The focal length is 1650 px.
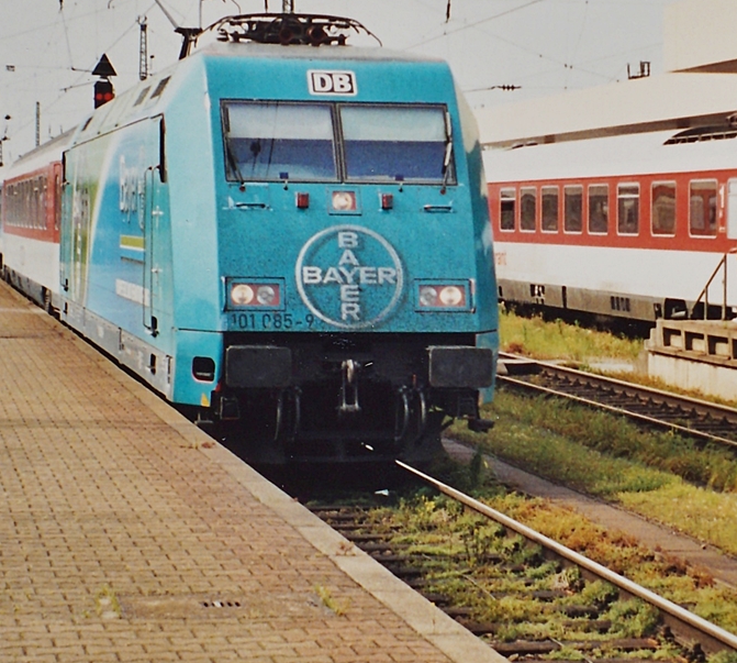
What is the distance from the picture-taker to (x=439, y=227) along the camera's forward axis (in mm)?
12059

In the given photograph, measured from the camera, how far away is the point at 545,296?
30.0 m

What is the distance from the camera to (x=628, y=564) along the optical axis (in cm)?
981

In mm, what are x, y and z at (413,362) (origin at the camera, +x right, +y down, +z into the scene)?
(328, 223, 12017)

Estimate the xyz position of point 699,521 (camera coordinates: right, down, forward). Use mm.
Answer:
(2306, 1325, 11508)

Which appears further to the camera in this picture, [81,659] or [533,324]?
[533,324]

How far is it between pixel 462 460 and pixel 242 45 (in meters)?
4.01

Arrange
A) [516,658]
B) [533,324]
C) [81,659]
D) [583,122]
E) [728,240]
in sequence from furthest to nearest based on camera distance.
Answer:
1. [583,122]
2. [533,324]
3. [728,240]
4. [516,658]
5. [81,659]

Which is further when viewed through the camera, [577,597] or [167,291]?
[167,291]

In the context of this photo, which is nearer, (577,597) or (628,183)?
(577,597)

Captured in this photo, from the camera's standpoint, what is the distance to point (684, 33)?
2106 centimetres

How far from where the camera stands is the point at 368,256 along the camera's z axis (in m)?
11.9

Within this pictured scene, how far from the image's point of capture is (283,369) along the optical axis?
11.5 meters

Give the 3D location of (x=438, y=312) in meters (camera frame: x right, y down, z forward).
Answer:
(0.51, -0.14, 11.94)

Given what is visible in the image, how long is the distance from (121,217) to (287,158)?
12.4ft

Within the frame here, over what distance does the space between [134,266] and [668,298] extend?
12.2 m

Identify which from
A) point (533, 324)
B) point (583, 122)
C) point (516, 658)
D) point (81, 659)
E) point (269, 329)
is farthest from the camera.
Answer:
point (583, 122)

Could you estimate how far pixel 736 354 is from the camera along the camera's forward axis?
1934 centimetres

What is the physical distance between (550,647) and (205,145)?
17.6 ft

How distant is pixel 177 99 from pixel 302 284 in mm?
1960

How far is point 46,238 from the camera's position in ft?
84.7

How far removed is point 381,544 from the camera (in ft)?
34.3

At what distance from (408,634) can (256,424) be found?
5583mm
